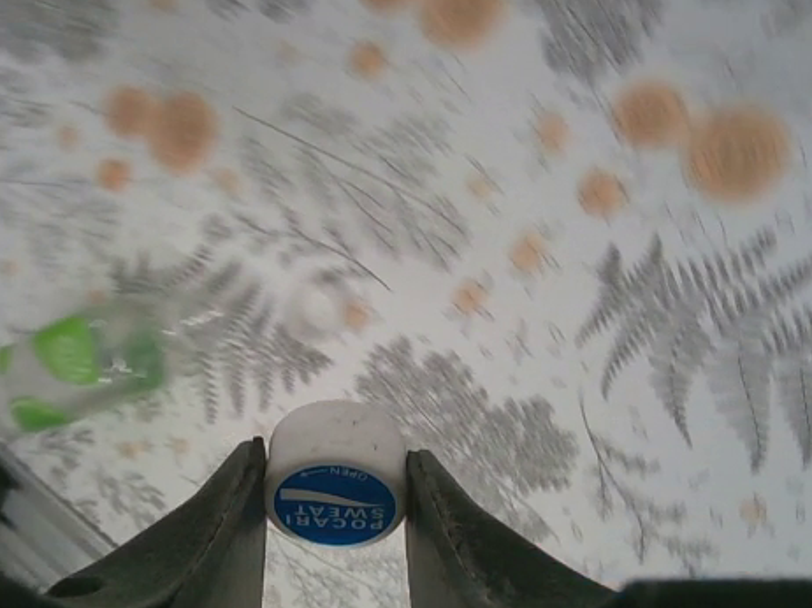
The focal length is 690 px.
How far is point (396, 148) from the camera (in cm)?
35.9
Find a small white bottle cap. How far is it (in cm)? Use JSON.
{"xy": [338, 452], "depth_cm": 12.9}
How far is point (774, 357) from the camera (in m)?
0.303
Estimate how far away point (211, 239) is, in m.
0.406
